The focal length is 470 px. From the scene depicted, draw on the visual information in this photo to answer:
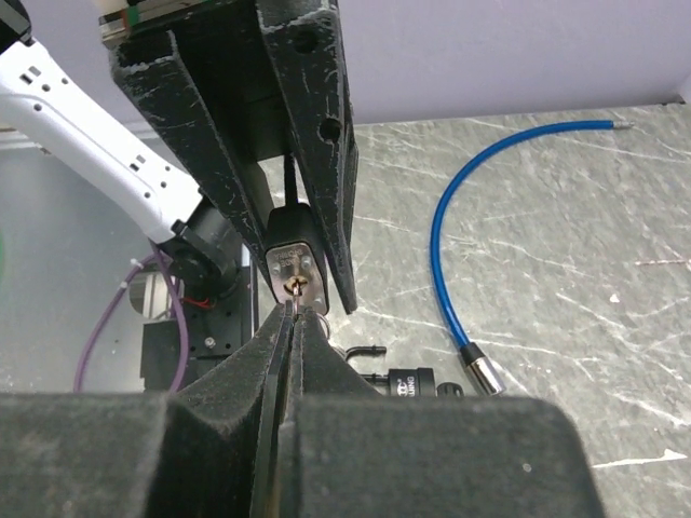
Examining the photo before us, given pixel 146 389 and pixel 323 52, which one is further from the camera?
pixel 146 389

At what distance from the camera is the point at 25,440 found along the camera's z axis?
0.030 metres

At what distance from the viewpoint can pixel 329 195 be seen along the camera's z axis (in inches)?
6.72

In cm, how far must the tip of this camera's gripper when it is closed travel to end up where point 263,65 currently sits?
8.4

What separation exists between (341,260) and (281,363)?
9.4 centimetres

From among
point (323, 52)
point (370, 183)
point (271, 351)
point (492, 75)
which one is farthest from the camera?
point (492, 75)

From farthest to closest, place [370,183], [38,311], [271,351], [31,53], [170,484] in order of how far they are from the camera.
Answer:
[370,183]
[38,311]
[31,53]
[271,351]
[170,484]

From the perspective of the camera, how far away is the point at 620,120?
75.6 centimetres

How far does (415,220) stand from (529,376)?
0.777 ft

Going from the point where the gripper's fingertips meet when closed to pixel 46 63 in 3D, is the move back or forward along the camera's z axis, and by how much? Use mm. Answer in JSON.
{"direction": "forward", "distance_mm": 218}

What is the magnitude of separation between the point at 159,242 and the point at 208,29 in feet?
1.148

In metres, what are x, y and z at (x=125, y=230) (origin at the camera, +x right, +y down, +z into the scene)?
(-0.293, -0.038, 0.603)

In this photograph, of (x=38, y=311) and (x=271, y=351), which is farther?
(x=38, y=311)

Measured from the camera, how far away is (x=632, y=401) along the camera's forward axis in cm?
52.8

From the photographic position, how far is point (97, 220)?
609 millimetres

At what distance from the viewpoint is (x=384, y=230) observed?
62.8 centimetres

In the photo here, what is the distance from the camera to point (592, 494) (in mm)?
31

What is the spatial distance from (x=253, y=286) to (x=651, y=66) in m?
0.704

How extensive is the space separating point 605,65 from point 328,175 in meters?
0.750

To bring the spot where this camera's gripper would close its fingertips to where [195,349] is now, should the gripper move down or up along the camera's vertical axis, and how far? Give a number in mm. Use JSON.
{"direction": "down", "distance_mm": 84}

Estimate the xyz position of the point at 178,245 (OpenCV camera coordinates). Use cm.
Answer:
(-16.3, -1.3, 44.5)

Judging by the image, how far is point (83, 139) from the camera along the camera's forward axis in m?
0.377

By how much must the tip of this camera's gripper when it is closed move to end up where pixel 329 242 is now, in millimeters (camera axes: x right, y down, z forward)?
(10, -24, 32)

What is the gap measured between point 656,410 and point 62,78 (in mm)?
670

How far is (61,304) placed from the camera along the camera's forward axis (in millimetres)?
545

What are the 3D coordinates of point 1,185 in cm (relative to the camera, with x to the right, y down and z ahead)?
(-49.5, -10.6, 63.4)

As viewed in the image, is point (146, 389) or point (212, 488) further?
point (146, 389)
